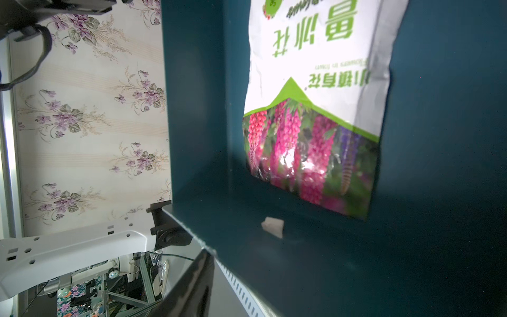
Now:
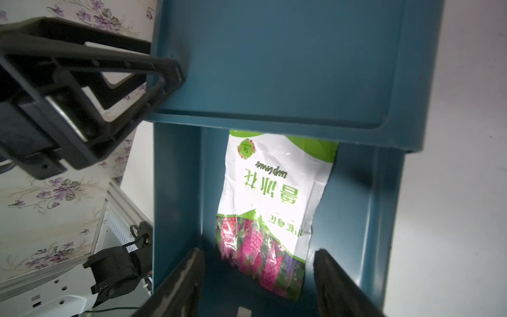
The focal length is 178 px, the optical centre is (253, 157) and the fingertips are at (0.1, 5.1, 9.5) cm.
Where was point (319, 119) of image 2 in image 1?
out of view
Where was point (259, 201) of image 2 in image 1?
[294, 63]
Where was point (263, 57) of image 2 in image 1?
out of view
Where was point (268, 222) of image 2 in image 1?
[309, 88]
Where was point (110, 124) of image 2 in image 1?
out of view
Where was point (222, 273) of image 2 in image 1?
[251, 192]
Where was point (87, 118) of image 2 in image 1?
out of view
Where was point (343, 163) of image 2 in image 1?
out of view
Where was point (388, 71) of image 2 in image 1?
out of view
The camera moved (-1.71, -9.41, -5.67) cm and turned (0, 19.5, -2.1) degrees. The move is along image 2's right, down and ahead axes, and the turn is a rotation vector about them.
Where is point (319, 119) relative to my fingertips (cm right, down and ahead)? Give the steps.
In image 1: out of view, so can't triangulate
Estimated depth: about 9.3 cm
Right of the camera = (x - centre x) * depth / focal length = (319 - 253) * 9.3 / 178 = 3.4 cm
Down from the camera = (y - centre y) * depth / focal length = (119 - 157) * 9.3 / 178 = -2.0 cm
From the fingertips = (right, down, depth) - fingertips = (3.4, -2.0, 9.3) - (0.1, 5.1, 9.5) = (3.3, -7.1, -0.2) cm
Would closing now pinch that exact spot? no
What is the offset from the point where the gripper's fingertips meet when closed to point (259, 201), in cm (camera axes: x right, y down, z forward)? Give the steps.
In image 1: (294, 63)
Lens distortion: small
Without the rotation = (294, 63) rotated by (0, -19.5, 2.1) degrees = (236, 66)
Shift in y = 66 - 201 = -135 px
Pixels from centre = 66 - 157 = -91 px
Depth = (focal length * move down - pixels from centre * move ahead) / shift = (178 * (-9.41) - (-91) * (-5.67)) / (-135) = (-1674.98 - 515.97) / (-135) = -2190.95 / (-135) = 16.2 cm
Right of the camera: about 0.5 cm
Down from the camera: about 3.7 cm
From the fingertips = (right, down, depth) - fingertips = (0.5, 3.7, 16.2) - (0.1, 5.1, 9.5) = (0.4, -1.4, 6.7) cm
Would closing now pinch that exact spot? no
